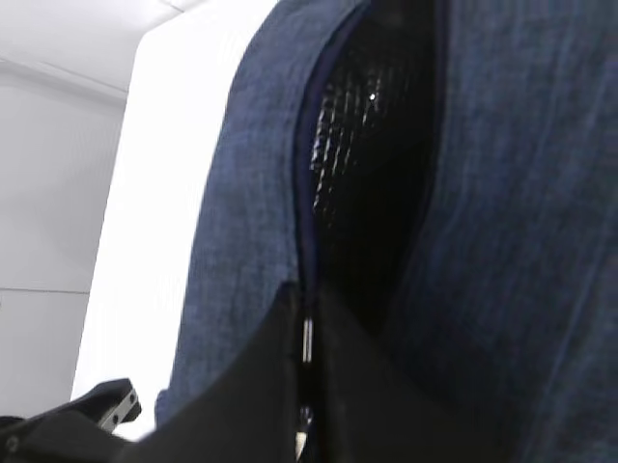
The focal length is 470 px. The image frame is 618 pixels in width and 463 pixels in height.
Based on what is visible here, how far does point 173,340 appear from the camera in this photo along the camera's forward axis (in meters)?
0.545

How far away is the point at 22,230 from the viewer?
902 mm

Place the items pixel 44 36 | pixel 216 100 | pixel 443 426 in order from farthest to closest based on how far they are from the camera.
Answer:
pixel 44 36
pixel 216 100
pixel 443 426

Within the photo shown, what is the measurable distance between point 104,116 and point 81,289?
35.9cm

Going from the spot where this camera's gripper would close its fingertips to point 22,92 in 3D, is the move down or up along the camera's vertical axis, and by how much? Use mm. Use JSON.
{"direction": "up", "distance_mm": 246}

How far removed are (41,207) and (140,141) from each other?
14.37 inches

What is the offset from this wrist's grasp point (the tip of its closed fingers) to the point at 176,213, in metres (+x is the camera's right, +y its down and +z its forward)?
(-0.164, -0.026, 0.459)

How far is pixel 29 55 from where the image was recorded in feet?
2.754

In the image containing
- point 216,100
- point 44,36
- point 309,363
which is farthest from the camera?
point 44,36

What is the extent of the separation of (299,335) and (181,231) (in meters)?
0.498

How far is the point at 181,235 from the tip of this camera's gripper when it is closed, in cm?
47.0

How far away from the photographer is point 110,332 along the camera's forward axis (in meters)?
0.671

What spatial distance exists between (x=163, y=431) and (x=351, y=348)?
1.40 inches

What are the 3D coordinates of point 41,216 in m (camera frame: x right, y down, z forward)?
(-0.518, 0.004, 0.917)

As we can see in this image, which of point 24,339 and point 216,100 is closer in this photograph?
point 216,100

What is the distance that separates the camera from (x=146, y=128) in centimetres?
67.9

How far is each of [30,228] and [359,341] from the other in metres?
0.986

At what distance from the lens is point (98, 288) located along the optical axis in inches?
28.54

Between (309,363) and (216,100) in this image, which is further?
(216,100)

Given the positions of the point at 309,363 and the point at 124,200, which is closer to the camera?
the point at 309,363

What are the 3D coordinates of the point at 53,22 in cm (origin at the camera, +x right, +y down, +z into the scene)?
(-38.3, -28.6, 71.1)

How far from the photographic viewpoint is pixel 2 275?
2.936ft

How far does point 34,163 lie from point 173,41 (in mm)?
433

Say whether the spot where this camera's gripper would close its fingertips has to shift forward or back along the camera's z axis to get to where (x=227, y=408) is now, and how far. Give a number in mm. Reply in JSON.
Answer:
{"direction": "back", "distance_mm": 54}

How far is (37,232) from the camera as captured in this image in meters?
0.919

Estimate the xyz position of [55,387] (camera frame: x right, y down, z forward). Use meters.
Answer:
(-0.522, 0.353, 0.976)

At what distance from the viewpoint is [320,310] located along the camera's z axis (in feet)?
0.327
